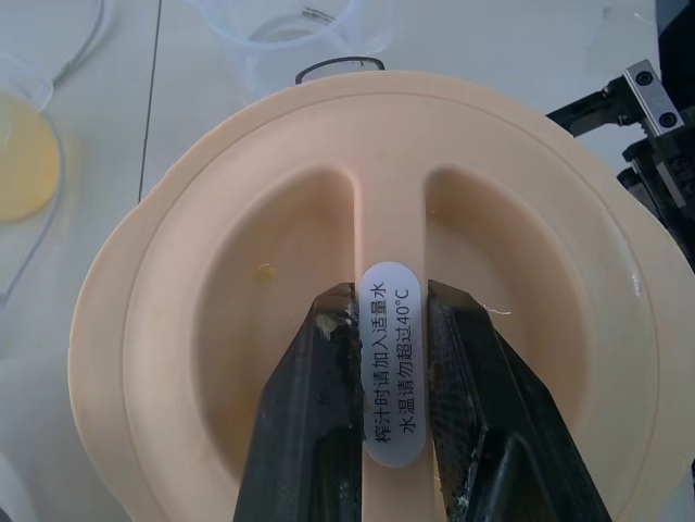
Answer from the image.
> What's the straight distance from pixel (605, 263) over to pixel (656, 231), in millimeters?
Looks like 15 millimeters.
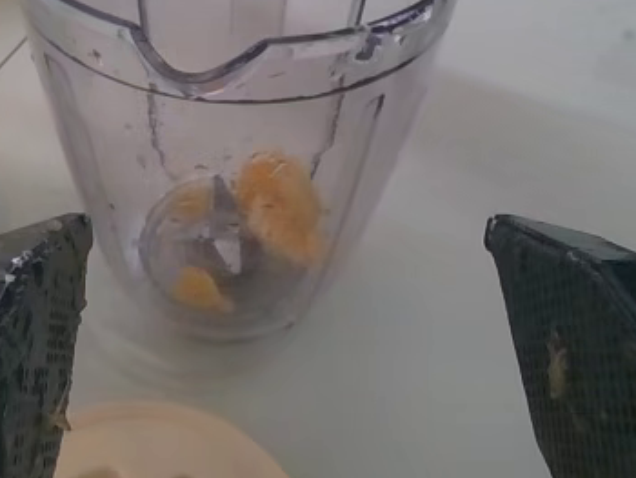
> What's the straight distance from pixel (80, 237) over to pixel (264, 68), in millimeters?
Looks like 68 millimeters.
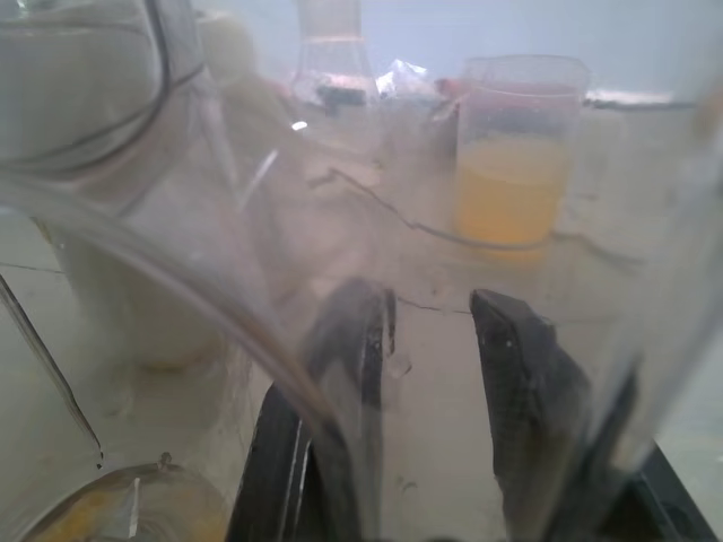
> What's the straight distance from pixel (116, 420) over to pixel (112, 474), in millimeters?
Looks like 26 millimeters.
